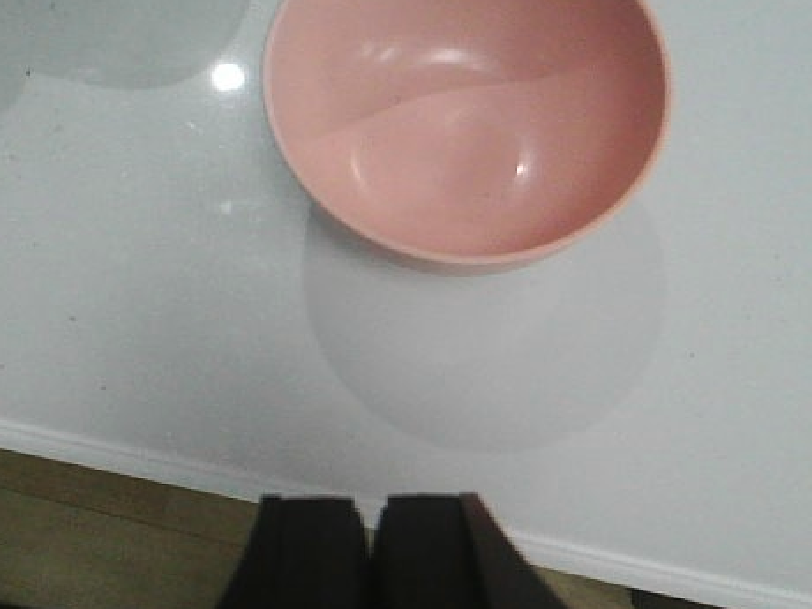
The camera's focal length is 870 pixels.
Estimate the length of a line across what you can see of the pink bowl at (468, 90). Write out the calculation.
Physical size ≈ 13.5 cm
Edge pixels: (265, 94), (668, 94)
Size in pixels = 668 - 265 = 403 px
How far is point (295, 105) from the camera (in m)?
0.299
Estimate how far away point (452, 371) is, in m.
0.322
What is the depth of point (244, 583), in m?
0.089
